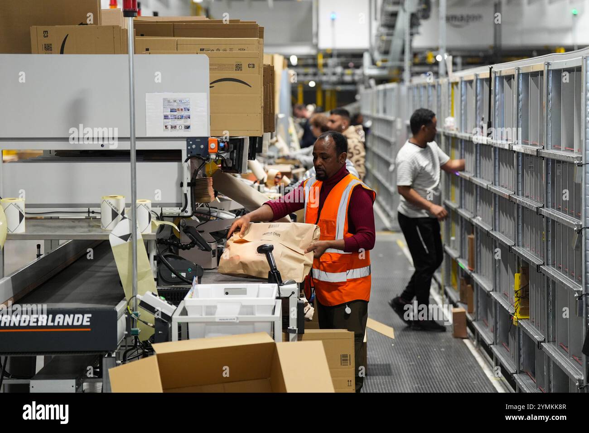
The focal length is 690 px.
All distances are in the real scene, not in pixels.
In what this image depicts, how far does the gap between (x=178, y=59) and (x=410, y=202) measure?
2969 millimetres

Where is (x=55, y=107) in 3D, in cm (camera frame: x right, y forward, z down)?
(-114, 326, -52)

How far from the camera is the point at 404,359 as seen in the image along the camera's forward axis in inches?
209

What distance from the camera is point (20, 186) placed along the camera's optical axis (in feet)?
10.8

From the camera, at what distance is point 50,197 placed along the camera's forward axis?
10.9ft

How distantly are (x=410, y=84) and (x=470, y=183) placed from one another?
3.88 meters

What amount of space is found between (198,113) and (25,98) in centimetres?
82

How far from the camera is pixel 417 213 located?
5.83 metres

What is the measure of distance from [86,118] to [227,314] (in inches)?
48.9

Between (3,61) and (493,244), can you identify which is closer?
(3,61)

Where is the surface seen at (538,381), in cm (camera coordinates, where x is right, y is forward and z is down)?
(148, 414, 99)

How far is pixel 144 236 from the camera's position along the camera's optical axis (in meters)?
3.04

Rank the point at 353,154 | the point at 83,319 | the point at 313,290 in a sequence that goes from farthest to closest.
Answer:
the point at 353,154 > the point at 313,290 > the point at 83,319

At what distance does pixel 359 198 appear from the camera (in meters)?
3.60

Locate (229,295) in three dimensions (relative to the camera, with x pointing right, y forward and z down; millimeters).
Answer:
(-279, 2943, 341)

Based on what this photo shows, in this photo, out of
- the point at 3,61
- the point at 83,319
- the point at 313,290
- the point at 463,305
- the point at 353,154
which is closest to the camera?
the point at 83,319

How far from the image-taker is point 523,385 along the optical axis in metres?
4.25

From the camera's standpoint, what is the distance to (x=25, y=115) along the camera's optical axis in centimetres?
327

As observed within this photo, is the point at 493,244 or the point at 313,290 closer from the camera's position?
the point at 313,290

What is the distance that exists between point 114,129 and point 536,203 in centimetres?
240

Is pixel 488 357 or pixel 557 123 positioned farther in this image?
pixel 488 357

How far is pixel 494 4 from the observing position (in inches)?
727

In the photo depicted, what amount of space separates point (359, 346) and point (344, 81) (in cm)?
1683
